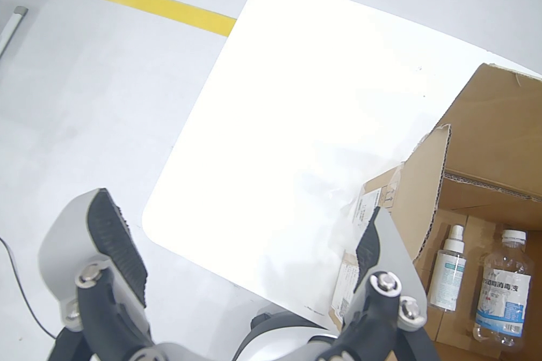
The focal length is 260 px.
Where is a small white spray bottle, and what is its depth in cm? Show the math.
Position in the image: (449, 269)
Opposite edges: (440, 308), (458, 224)
Size in pixels = sqrt((458 - 440)^2 + (308 - 224)^2) = 86 px
Actual size ≈ 13.6 cm
Depth = focal length * actual size / size in pixels = 260 * 13.6 / 86 = 41.1 cm
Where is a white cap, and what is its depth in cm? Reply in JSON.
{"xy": [514, 236], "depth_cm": 37.0}
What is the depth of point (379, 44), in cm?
47.6
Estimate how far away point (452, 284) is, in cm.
38.3
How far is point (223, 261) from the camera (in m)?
0.46
